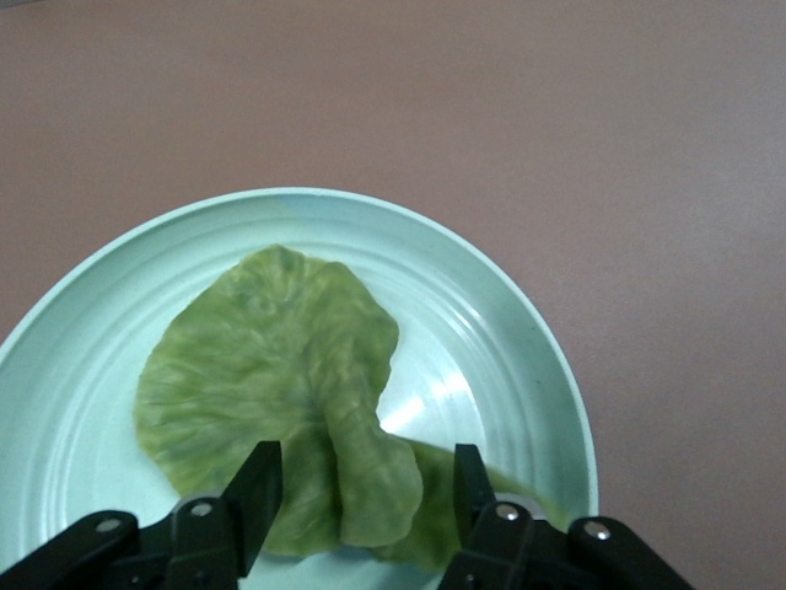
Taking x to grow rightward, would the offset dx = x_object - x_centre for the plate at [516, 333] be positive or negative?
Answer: Positive
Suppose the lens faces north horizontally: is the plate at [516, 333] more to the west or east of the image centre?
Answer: East
